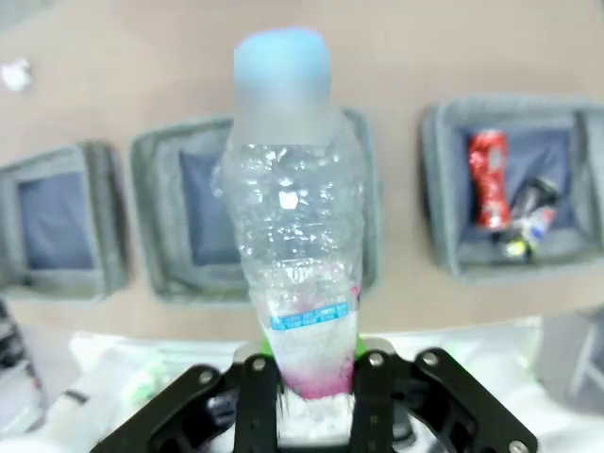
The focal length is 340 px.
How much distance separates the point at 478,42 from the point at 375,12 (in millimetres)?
154

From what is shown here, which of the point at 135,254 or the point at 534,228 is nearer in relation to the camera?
the point at 534,228

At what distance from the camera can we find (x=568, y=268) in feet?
1.143

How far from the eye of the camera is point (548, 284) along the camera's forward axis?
0.444 m

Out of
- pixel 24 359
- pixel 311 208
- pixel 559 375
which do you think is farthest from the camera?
pixel 24 359

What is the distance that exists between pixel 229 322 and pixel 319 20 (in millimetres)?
443

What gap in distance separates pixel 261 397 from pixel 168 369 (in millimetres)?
682

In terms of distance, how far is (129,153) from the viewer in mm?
364

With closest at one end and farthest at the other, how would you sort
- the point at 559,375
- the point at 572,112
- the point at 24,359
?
the point at 572,112 → the point at 559,375 → the point at 24,359

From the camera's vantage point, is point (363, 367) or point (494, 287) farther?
point (494, 287)

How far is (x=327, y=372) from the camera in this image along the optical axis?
0.109m

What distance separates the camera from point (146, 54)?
41.8cm

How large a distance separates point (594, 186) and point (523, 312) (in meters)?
0.225

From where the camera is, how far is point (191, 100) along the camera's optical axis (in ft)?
1.408

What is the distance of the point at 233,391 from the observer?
0.340 ft

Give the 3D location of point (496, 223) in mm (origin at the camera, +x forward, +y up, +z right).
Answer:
(382, 17, 244)

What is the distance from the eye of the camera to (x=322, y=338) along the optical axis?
10.4cm

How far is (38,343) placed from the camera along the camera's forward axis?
1.591 meters

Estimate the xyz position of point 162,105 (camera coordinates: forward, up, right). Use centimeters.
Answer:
(43.3, 18.4, -19.2)

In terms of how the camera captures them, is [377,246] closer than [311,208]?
No

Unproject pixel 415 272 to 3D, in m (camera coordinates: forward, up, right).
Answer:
(0.454, -0.048, 0.158)

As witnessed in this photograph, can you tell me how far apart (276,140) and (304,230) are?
29mm

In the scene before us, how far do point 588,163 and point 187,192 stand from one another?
56.8 cm
